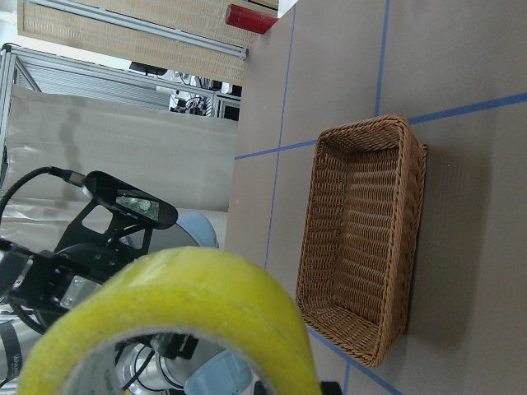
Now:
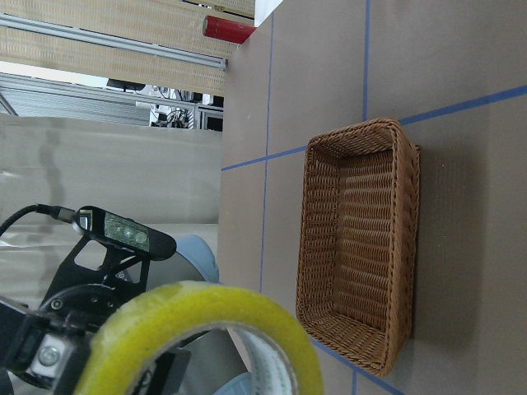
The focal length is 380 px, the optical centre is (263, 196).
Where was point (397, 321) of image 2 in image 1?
[391, 315]
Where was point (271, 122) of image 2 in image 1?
[286, 113]
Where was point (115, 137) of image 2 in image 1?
[134, 120]
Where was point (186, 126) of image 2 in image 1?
[204, 113]
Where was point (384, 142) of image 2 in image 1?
[392, 140]
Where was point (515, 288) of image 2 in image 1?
[508, 290]
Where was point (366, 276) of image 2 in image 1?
[365, 271]
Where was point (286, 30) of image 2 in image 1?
[307, 23]
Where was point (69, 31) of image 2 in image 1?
[95, 12]
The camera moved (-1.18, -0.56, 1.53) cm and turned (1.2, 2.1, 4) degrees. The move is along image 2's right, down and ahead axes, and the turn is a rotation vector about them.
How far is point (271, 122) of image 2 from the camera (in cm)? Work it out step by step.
Same point in image 1: (286, 113)
Lens distortion: small
Without the rotation = (286, 113) rotated by (-1.2, -2.1, -4) degrees = (266, 120)
Disparity in x = 266 - 271 = -5 px, too small to triangulate
Depth by eye: about 102.3 cm
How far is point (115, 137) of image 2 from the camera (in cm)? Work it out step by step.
Same point in image 1: (134, 120)
Lens distortion: small
Without the rotation = (134, 120) rotated by (-1.2, -2.1, -4) degrees = (114, 137)
Disparity in x = 114 - 115 = -1 px, too small to triangulate
Depth by eye: about 185.6 cm
